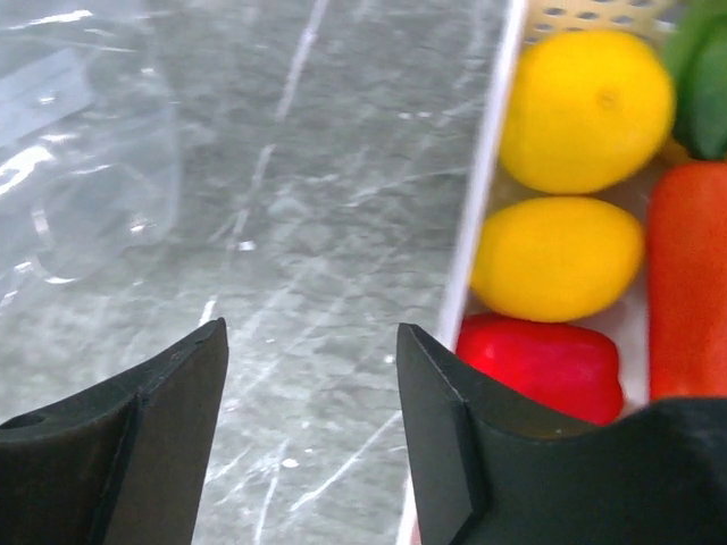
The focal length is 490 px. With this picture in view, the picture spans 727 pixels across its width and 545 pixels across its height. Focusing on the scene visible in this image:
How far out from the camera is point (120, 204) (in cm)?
30.1

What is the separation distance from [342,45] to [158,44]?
11.2cm

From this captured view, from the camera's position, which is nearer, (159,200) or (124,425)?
(124,425)

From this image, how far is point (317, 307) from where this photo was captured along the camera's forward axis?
0.993 ft

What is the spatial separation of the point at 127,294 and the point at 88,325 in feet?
0.118

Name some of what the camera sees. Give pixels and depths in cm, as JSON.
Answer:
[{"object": "red pepper", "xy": [545, 363], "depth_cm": 23.9}, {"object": "orange carrot", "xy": [704, 273], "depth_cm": 22.2}]

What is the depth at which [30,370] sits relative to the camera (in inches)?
12.51

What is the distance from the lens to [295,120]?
0.950ft

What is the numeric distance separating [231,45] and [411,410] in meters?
0.252

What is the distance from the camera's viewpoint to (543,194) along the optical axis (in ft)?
0.866

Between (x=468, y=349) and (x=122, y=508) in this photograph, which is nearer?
(x=122, y=508)

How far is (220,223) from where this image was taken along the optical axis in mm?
299

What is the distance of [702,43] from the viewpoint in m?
0.213

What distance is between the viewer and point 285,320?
30.5 centimetres

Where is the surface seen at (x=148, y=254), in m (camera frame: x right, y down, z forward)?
(-0.137, -0.011, 0.304)

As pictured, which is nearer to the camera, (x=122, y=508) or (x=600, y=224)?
(x=122, y=508)

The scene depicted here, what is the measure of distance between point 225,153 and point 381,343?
0.149 metres

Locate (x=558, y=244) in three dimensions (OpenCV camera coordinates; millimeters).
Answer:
(89, -13, 232)
